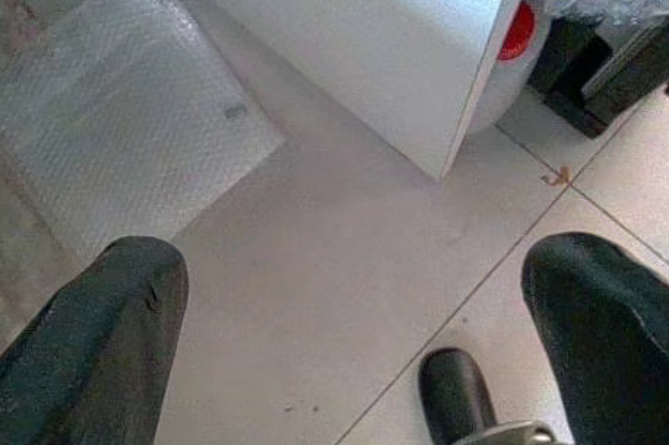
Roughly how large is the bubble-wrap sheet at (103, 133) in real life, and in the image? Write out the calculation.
Physical span ≈ 28.4 cm
Endpoints: (29, 190), (215, 50)
Span in the image = sqrt((215 - 29)^2 + (190 - 50)^2) = 233 px
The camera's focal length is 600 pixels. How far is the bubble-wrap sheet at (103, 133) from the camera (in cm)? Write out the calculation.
Depth = focal length * physical span / span in the image = 600 * 28.4 / 233 = 73.1 cm
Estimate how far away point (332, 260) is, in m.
0.66
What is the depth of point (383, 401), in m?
0.64
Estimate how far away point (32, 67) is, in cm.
73.6
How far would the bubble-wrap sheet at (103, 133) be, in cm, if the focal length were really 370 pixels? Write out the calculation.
Depth = focal length * physical span / span in the image = 370 * 28.4 / 233 = 45.1 cm
